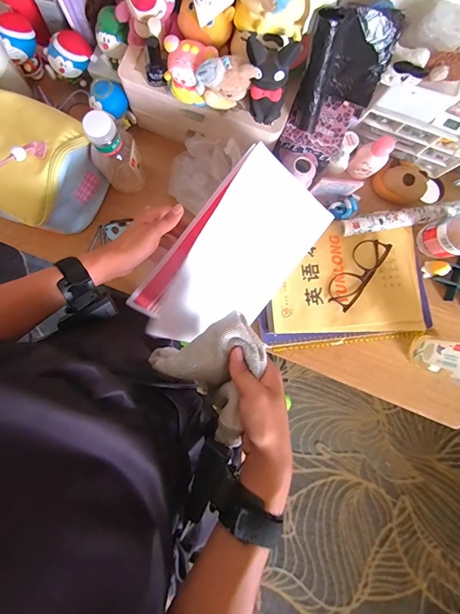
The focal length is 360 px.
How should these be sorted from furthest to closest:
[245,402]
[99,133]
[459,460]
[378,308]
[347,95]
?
[459,460] > [378,308] > [347,95] > [99,133] > [245,402]

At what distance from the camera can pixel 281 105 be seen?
475 mm

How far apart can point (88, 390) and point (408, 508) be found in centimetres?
152.8

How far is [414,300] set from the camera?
0.646m

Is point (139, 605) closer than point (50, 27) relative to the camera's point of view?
Yes

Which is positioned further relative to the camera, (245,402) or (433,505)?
(433,505)

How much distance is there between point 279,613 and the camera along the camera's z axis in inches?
57.48

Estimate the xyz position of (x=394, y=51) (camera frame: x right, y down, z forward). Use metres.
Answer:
(0.206, -0.322, 0.418)

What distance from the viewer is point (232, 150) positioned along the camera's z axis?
0.515m

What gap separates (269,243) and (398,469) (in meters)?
1.287

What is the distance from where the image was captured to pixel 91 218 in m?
0.609

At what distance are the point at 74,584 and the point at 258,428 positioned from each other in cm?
18.2

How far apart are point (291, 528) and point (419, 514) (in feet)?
1.516

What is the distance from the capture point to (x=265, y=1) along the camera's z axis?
322 mm

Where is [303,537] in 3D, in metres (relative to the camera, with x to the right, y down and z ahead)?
(0.246, 0.793, 1.465)

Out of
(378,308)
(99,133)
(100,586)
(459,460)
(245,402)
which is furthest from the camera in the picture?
(459,460)

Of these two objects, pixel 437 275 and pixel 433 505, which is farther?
pixel 433 505

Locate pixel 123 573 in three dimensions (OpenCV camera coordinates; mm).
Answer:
(-74, 172, 266)

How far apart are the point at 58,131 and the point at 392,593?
71.44 inches

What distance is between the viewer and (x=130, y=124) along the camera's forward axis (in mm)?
575

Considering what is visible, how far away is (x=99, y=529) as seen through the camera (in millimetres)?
265

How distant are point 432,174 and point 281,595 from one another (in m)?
1.488

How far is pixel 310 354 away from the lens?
651mm
